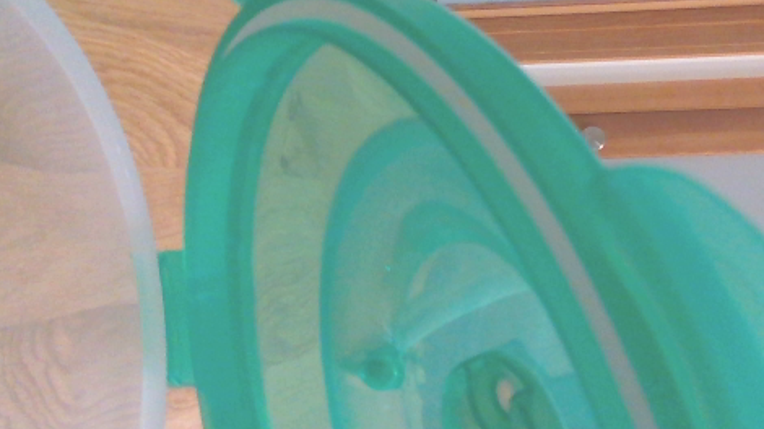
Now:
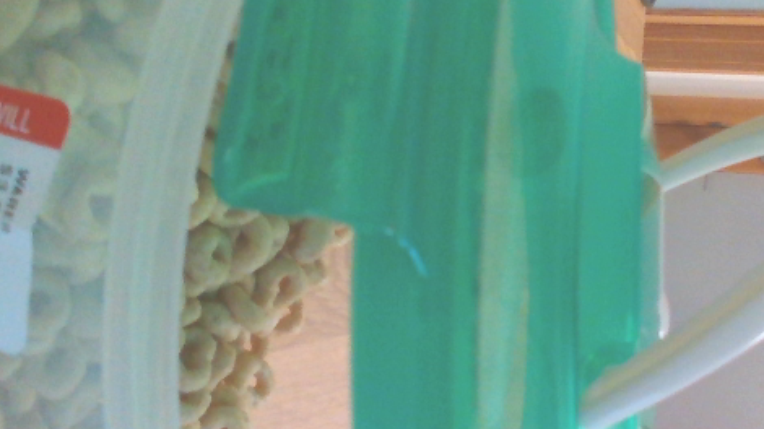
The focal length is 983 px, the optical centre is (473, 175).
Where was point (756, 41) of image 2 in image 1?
[566, 29]
